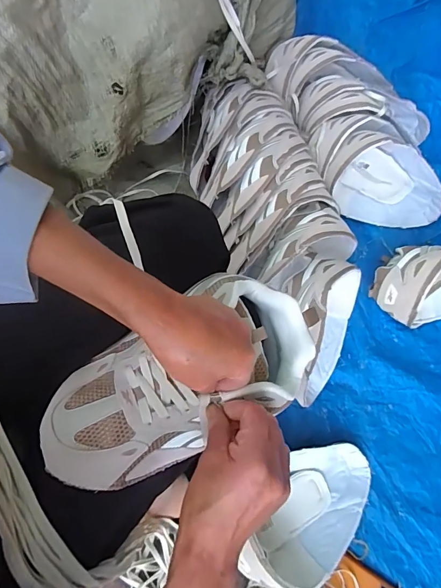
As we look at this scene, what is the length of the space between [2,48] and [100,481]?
0.560 m

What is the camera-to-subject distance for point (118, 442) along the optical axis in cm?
32.6

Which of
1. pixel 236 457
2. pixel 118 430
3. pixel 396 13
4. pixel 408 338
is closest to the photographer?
pixel 236 457

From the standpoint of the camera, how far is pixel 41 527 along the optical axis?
0.317m

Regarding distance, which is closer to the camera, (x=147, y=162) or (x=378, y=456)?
(x=378, y=456)

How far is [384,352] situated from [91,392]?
56.5 cm

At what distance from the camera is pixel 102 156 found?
0.640 m

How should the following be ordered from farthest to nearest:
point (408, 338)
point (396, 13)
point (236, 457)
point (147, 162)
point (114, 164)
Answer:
point (396, 13) > point (147, 162) > point (408, 338) > point (114, 164) > point (236, 457)

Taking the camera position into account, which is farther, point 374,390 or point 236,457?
point 374,390

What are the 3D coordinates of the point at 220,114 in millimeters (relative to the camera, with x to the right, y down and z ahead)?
(0, -335, 708)

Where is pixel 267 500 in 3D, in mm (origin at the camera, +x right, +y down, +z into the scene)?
(30, 135, 265)

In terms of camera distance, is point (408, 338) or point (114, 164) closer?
point (114, 164)

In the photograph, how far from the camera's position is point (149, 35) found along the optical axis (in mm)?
532

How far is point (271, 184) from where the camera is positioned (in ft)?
2.137

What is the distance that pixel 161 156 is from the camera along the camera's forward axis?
2.660 ft

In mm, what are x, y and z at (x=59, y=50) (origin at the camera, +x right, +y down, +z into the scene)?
(-241, -364, 556)

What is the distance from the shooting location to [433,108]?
852 mm

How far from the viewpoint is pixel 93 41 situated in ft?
1.814

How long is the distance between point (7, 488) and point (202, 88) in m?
0.701

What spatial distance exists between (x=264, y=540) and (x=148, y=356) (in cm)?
45.3

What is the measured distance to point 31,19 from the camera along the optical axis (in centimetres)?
50.9

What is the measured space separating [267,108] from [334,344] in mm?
444

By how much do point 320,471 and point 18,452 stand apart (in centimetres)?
48.5
